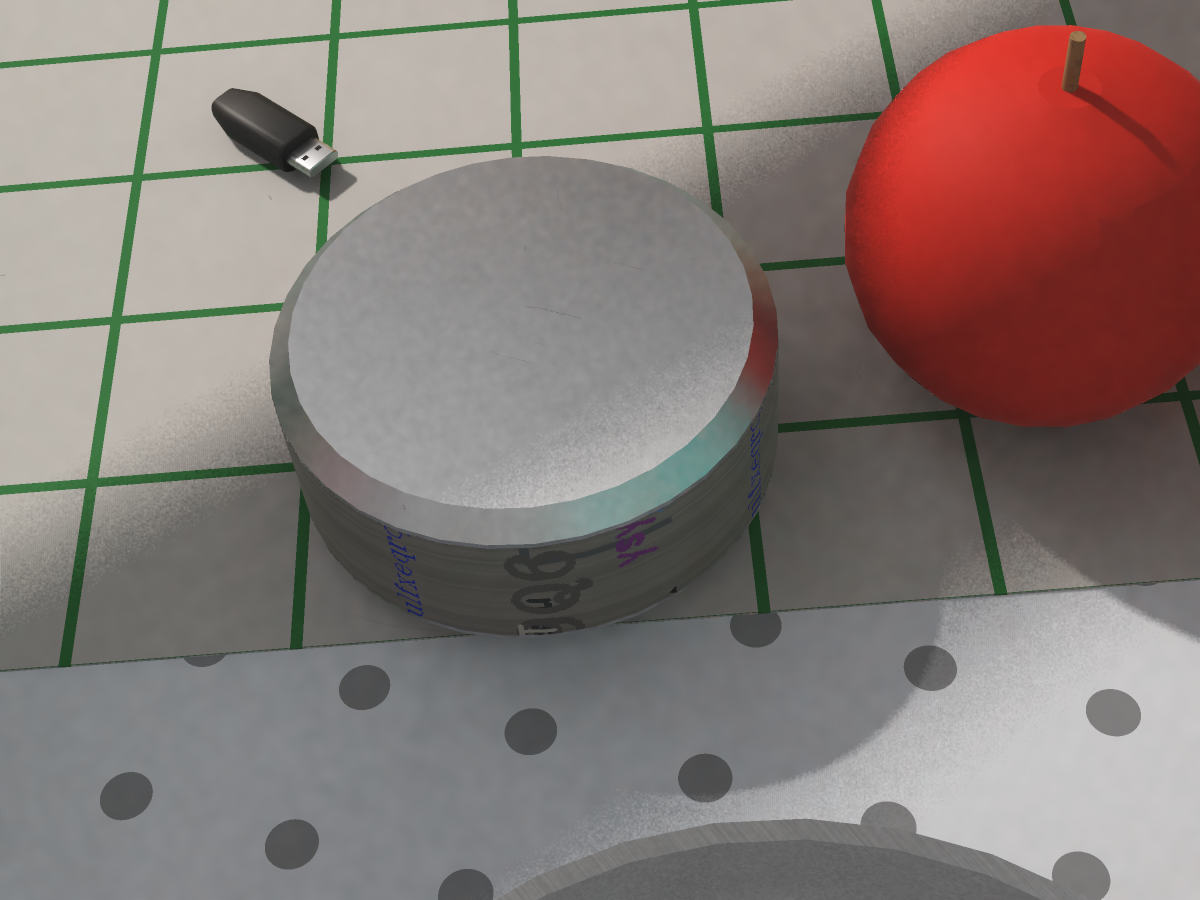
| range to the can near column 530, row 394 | 30 centimeters |
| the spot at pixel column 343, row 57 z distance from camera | 41 centimeters |
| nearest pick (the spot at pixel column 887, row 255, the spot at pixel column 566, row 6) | the spot at pixel column 887, row 255 |
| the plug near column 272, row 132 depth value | 38 centimeters |
